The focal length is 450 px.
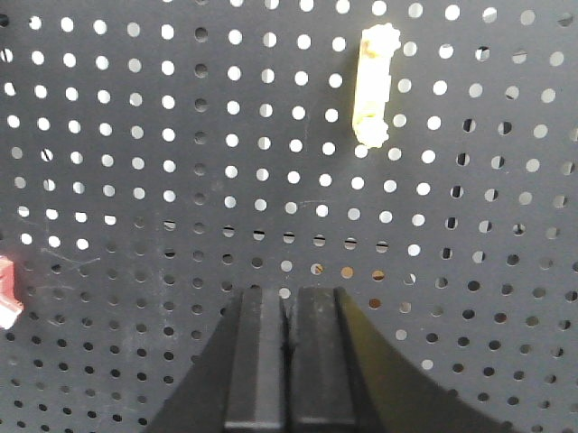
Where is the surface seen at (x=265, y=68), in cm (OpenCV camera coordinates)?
(-1.1, -6.4, 21.3)

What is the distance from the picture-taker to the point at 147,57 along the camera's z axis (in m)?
0.217

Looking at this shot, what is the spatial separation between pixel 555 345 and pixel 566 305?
0.023 metres

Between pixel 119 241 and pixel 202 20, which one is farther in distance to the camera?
pixel 119 241

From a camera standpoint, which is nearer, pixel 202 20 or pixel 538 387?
pixel 202 20

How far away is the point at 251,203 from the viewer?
231mm

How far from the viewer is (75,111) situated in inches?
8.90

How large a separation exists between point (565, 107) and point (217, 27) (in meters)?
0.165

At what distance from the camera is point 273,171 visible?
8.89 inches

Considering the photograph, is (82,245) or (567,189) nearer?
(567,189)

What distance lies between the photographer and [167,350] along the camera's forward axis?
0.259 m

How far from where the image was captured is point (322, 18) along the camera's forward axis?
0.206 meters

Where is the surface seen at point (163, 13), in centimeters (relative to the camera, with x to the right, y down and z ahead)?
(-5.9, -8.9, 21.1)

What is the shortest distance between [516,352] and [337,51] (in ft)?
0.597

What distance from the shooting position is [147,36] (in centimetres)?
21.4

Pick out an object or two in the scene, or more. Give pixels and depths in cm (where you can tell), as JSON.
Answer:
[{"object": "red switch", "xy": [6, 290]}, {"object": "pale lever", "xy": [373, 85], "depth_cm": 19.5}]

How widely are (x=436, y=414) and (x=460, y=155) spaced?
0.565ft

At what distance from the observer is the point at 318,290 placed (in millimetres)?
112
